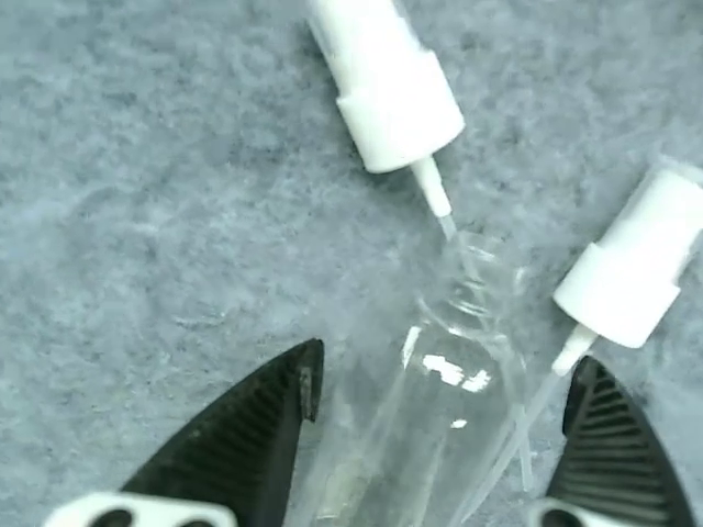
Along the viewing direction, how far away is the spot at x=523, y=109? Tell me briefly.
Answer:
It's 11.3 cm away.
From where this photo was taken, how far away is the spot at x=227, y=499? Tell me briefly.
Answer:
Approximately 7.8 cm.
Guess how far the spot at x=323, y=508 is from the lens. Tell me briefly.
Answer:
Looks like 14.3 cm.
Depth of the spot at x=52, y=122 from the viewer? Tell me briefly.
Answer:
11.8 cm or so.
